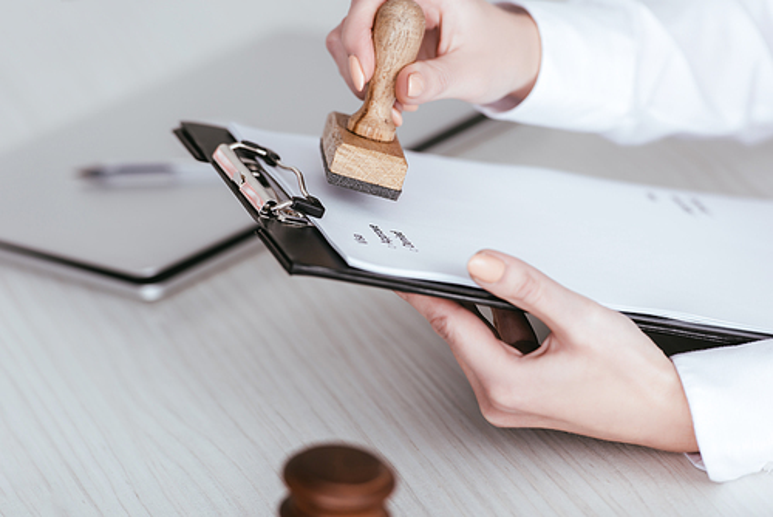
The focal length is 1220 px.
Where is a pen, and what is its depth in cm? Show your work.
Pixel: (149, 174)
Edges: (78, 174), (215, 174)
Span in pixels = 215 - 78 = 137 px
True span ≈ 9.4 cm
Distance = focal length · true span / span in pixels = 1220 · 9.4 / 137 = 83.7 cm
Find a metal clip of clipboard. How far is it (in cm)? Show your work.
Pixel: (265, 183)
Edges: (218, 146), (319, 217)
Span in pixels = √((319 - 218)² + (217 - 146)²) = 123 px
True span ≈ 6.1 cm
Distance = focal length · true span / span in pixels = 1220 · 6.1 / 123 = 60.5 cm
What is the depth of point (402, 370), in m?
0.686
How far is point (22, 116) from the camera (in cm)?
100.4
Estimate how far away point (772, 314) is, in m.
0.636
